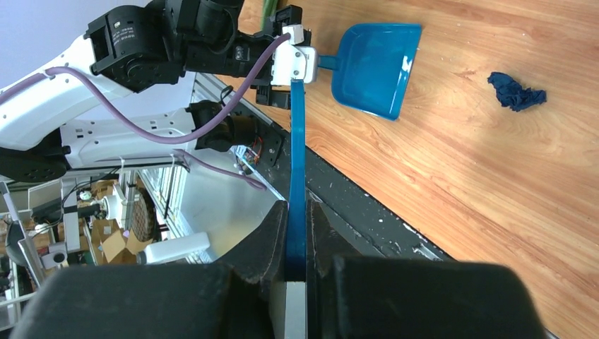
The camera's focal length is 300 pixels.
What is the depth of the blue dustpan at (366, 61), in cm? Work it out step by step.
Actual span ≈ 12.1 cm
Opposite edges: (354, 107), (376, 23)
Apparent span = √((376 − 354)² + (107 − 23)²) = 87 px
Depth = focal length × actual span ÷ apparent span = 300 × 12.1 ÷ 87 = 41.7 cm
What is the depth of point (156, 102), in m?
0.815
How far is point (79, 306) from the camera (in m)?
0.031
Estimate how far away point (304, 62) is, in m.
0.344
